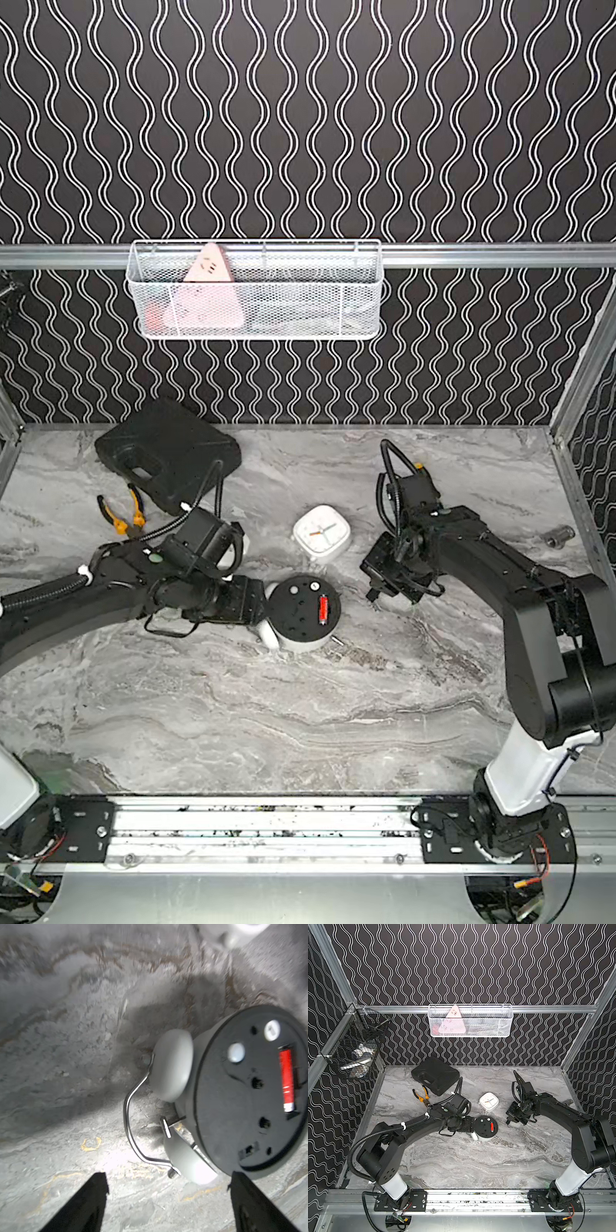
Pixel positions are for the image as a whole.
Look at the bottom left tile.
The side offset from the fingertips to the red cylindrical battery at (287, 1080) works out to 0.09 m to the right.
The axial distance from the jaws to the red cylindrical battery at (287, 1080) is 0.06 m.
